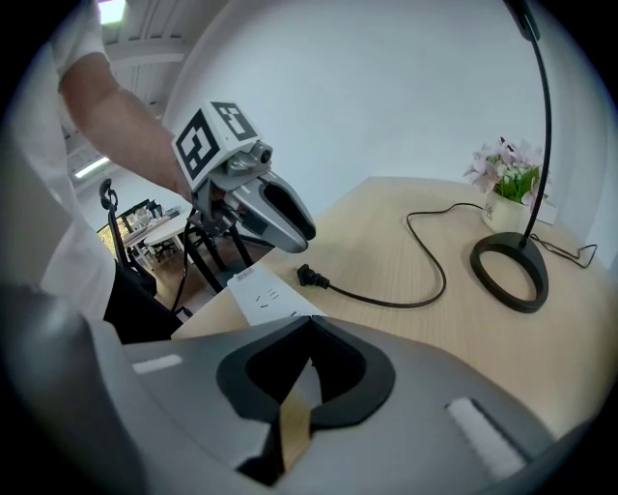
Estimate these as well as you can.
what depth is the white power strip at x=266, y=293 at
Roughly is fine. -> Roughly 15 centimetres.
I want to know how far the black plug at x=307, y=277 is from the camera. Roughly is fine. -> Roughly 19 centimetres.
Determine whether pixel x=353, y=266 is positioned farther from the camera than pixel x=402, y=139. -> No.
